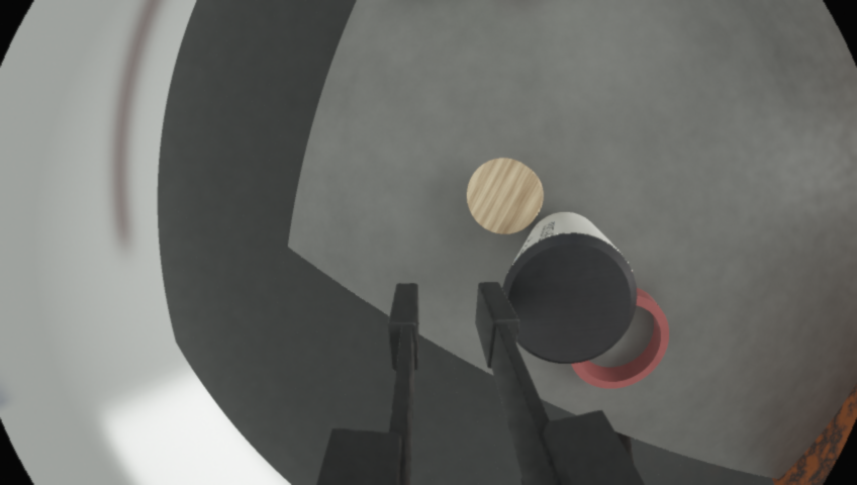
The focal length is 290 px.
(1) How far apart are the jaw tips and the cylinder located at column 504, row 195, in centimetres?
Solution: Approximately 10.8 cm.
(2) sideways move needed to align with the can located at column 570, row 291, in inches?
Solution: Around 2.1 in to the right.
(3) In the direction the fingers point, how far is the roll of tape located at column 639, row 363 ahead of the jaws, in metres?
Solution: That'd be 0.040 m.
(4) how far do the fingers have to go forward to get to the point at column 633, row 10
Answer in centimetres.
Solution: That'd be 8.7 cm.
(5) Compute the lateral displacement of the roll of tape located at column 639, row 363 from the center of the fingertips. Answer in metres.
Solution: Roughly 0.183 m to the right.
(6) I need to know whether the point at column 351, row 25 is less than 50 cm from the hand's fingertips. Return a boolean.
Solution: True
